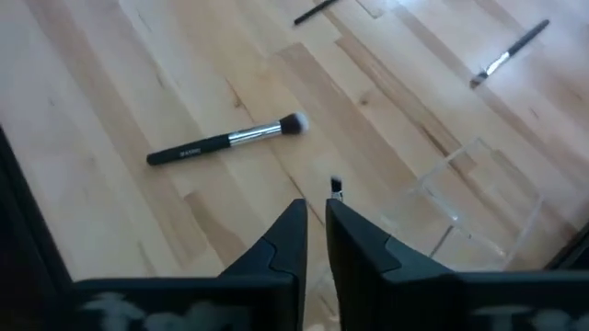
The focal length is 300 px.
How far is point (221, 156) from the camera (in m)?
0.262
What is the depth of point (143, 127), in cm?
26.6
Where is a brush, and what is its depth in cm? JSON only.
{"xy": [293, 124], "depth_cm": 26.6}
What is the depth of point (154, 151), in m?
0.259
